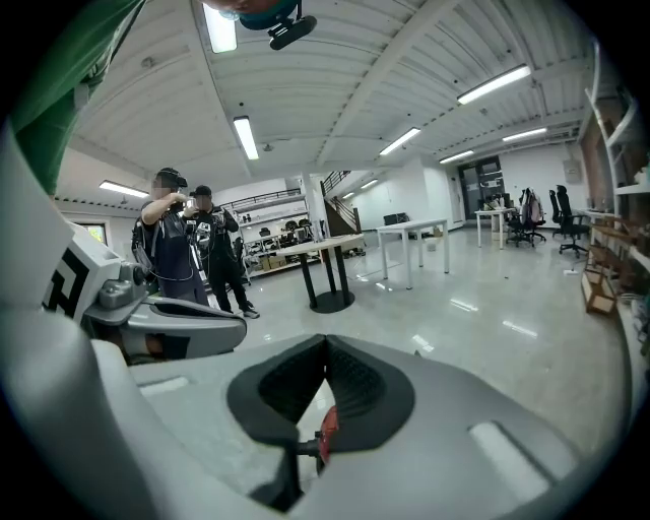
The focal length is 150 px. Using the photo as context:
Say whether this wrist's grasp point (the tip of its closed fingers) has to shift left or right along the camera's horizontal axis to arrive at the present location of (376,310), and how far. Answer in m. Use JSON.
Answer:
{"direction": "right", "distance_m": 0.515}

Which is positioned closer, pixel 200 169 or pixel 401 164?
pixel 200 169

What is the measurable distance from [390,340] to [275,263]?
3285mm

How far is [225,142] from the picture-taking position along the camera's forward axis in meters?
2.075

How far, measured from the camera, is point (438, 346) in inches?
32.21

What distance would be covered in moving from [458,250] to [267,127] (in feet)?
14.267

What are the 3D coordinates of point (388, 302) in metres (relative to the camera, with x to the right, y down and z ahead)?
(0.674, 0.448, 1.547)

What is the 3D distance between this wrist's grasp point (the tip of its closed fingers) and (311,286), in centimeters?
165.4

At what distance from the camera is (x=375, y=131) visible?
2.711 metres

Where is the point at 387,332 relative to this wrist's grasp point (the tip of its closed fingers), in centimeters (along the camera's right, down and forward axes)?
(50.2, 52.5, 100.7)

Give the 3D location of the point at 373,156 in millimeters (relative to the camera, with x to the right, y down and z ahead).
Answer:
(1471, -3199, 4099)

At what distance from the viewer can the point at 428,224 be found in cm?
158.2

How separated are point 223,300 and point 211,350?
187.5 cm

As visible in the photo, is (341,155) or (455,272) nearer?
(455,272)

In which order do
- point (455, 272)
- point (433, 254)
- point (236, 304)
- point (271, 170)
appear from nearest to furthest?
1. point (455, 272)
2. point (236, 304)
3. point (433, 254)
4. point (271, 170)

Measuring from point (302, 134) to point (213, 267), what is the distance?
293.4 cm

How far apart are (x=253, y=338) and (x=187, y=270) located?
920mm

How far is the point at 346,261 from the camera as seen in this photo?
12.046 feet

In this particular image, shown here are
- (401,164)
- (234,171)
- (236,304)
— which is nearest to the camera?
(236,304)

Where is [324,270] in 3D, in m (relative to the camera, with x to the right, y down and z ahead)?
(-0.023, 0.221, 3.293)

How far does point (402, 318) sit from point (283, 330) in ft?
3.735

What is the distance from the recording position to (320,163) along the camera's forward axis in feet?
12.494

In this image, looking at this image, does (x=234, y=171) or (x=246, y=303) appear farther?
(x=234, y=171)

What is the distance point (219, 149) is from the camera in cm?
220.0

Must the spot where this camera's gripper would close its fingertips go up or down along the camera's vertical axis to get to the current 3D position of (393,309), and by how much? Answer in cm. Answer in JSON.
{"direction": "down", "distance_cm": 42.6}

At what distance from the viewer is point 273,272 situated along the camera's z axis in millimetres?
4097

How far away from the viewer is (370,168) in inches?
174.62
